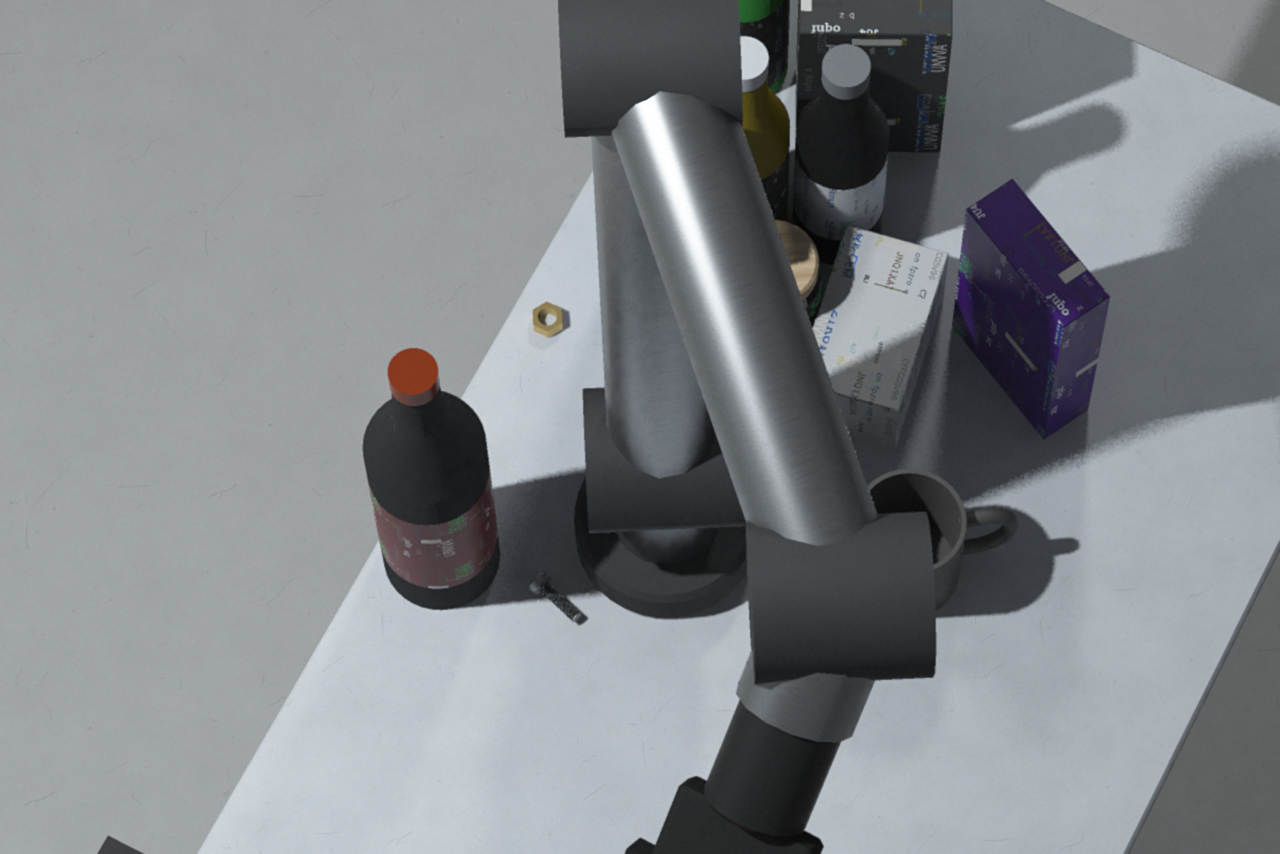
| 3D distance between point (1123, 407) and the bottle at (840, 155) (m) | 0.3 |
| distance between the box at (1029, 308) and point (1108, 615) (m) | 0.2 |
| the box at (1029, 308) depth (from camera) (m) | 2.8 |
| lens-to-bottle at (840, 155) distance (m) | 2.8 |
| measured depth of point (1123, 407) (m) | 2.9 |
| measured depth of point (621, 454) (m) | 2.7 |
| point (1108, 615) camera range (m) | 2.9 |
